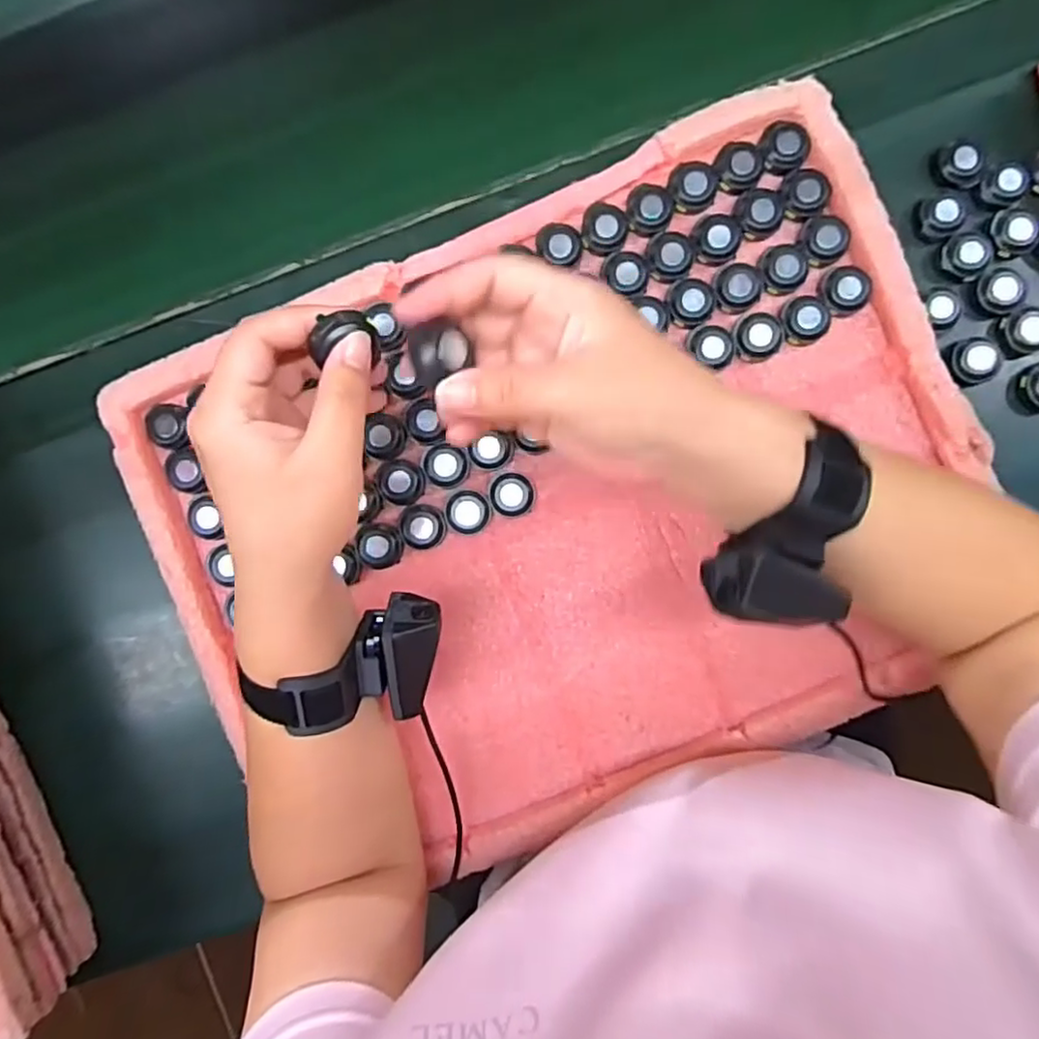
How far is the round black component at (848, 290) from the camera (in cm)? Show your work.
Endpoints: (819, 290), (872, 290)
Real span ≈ 3.3 cm
Apparent span = 872 - 819 = 53 px
Focal length ≈ 660 px
Distance = focal length · real span / apparent span = 660 · 3.3 / 53 = 41.1 cm
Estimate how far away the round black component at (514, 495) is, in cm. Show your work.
Endpoints: (489, 495), (534, 495)
Real span ≈ 2.9 cm
Apparent span = 534 - 489 = 45 px
Distance = focal length · real span / apparent span = 660 · 2.9 / 45 = 42.5 cm
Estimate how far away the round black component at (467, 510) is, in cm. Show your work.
Endpoints: (445, 512), (490, 512)
Real span ≈ 2.9 cm
Apparent span = 490 - 445 = 45 px
Distance = focal length · real span / apparent span = 660 · 2.9 / 45 = 42.5 cm
